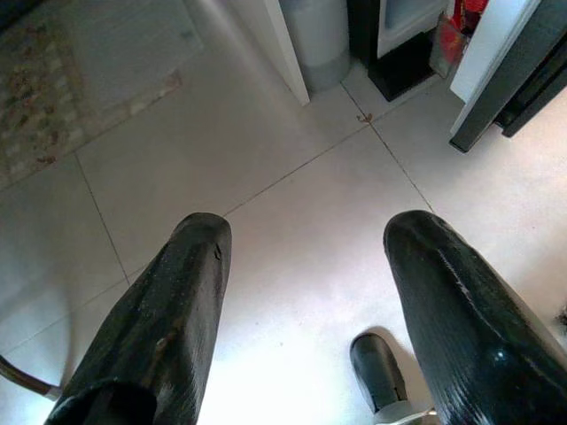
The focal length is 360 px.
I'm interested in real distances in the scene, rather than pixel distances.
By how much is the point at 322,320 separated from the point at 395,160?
313mm

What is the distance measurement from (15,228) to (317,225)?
70.7cm

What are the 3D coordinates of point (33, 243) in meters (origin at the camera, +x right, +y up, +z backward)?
(-0.575, -0.075, -0.812)

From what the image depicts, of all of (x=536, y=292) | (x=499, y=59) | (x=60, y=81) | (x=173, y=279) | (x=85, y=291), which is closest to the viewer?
(x=173, y=279)

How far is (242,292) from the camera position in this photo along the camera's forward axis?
666mm

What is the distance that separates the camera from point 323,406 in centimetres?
60.2

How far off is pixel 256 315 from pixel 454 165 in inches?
17.35

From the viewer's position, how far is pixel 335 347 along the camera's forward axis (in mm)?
615

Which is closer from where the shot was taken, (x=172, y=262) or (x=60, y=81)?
(x=172, y=262)

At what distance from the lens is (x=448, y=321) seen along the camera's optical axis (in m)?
0.068

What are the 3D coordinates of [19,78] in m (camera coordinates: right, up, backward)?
(-0.668, 0.330, -0.899)

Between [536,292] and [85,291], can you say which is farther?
[85,291]

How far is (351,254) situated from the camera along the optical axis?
0.637 meters

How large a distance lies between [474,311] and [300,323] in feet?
1.970

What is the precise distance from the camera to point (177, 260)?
7.2 centimetres

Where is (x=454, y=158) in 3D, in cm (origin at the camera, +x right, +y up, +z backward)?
(29.4, 9.1, -63.0)

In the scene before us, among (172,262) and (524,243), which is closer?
(172,262)

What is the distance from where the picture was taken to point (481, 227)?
60.0cm

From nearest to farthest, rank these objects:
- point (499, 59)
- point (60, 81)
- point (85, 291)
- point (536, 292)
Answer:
1. point (499, 59)
2. point (536, 292)
3. point (85, 291)
4. point (60, 81)

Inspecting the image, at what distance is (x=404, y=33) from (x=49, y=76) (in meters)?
0.825

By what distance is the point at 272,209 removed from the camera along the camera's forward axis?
685 mm

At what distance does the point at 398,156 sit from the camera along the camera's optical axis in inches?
25.75

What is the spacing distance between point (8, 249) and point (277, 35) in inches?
30.75
